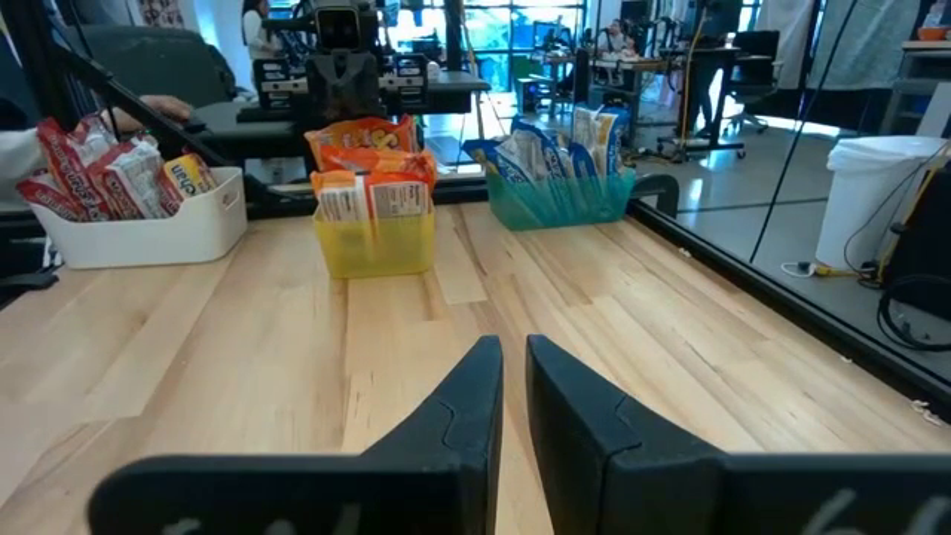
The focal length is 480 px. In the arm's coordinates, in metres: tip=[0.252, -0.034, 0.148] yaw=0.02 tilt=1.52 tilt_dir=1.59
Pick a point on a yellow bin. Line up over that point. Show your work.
Yellow bin: at (379, 247)
Spot straight below the gripper: below the picture
Offset right in the picture ≈ -0.108 m
Offset up in the picture ≈ 0.372 m
Picture right, in the arm's axes = (cos(yaw), sin(yaw)) = (cos(0.02), sin(0.02)) = (1.000, 0.020)
Picture up, in the arm's axes = (-sin(yaw), cos(yaw)) = (-0.020, 1.000)
Move = offset right × picture right + offset up × picture up = -0.108 × (1.000, 0.020) + 0.372 × (-0.020, 1.000) = (-0.115, 0.370) m
Target = tip + move = (0.252, -0.034) + (-0.115, 0.370) = (0.137, 0.336) m
Length of the move = √((-0.115)² + 0.370²) = 0.387 m
Lined up before the move (within 0.02 m)? 0.387 ≥ 0.02, so no
